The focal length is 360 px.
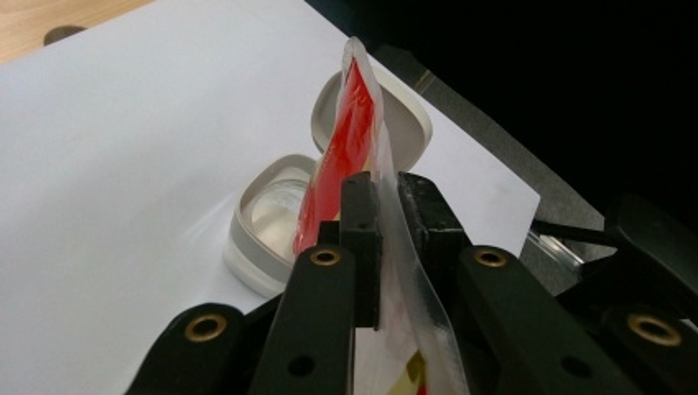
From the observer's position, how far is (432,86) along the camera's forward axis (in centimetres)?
133.6

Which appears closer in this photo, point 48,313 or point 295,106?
point 48,313

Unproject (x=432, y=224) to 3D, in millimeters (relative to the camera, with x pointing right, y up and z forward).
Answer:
(19, -6, 82)

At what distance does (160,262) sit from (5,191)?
0.12 m

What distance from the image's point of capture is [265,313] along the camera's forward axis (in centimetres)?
7.2

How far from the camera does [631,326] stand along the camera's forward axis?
6.0 centimetres

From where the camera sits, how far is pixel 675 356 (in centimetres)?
5.5

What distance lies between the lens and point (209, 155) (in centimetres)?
33.6

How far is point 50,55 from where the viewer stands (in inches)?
12.60

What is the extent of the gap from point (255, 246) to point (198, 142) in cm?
16.9

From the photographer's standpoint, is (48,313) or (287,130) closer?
(48,313)

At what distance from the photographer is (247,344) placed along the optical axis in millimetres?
63

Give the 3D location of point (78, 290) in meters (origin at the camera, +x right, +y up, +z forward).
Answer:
(-0.195, -0.067, 0.255)

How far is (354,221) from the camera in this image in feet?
0.28

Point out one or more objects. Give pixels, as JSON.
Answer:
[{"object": "tub", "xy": [265, 231]}, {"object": "pouch", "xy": [351, 124]}]

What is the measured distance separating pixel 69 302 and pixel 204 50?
0.27 meters

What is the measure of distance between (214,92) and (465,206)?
11.95 inches

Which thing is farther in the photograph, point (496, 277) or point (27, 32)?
point (27, 32)
